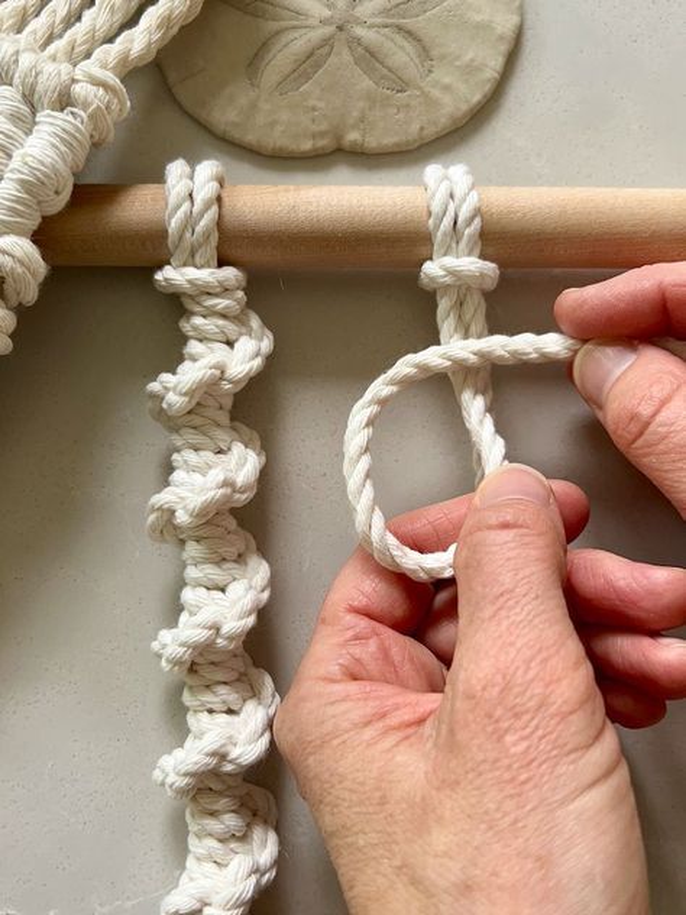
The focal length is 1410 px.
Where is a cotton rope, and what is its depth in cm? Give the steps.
Position in the image: (212, 566)
Edges: (200, 167), (223, 908)
Size in the image = sqrt((223 - 200)**2 + (908 - 167)**2) = 741 px
Real size ~ 17.0 cm
Depth = focal length * real size / size in the image = 1410 * 17.0 / 741 = 32.3 cm
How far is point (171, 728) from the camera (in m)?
0.335
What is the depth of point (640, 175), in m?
0.351
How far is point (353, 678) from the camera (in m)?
0.308
